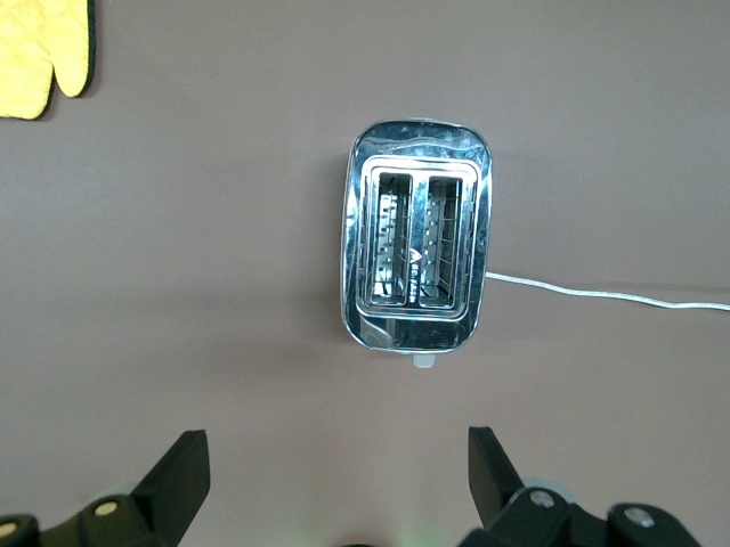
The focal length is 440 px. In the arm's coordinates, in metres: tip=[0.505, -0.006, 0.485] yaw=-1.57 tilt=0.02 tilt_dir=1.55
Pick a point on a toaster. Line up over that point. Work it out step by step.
Toaster: at (415, 252)
Spot straight below the gripper: (360, 297)
Gap right in the picture: about 0.059 m
Gap up in the picture: about 0.048 m
Picture right, in the arm's axes = (cos(yaw), sin(yaw)) = (cos(-1.57), sin(-1.57)) = (0.001, -1.000)
Picture up, in the arm's axes = (-sin(yaw), cos(yaw)) = (1.000, 0.001)
Move = gap right * picture right + gap up * picture up = 0.059 * (0.001, -1.000) + 0.048 * (1.000, 0.001) = (0.048, -0.059) m
New position = tip + move = (0.505, -0.006) + (0.048, -0.059) = (0.553, -0.065) m
Length of the move = sqrt(0.048^2 + (-0.059)^2) = 0.076 m
Lined up before moving (within 0.02 m)? 0.076 >= 0.02, so no
